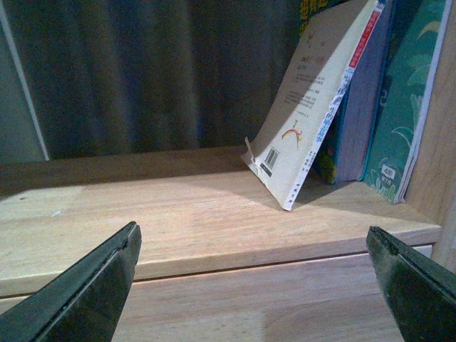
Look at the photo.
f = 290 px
Input: If a robot used the paperback's position as its estimate of where the teal book is, which way would that estimate be off in the image, right or left?
Output: Left.
Input: Reading the picture like a line of English text, which of the teal book or the paperback would you reach last?
Output: The teal book.
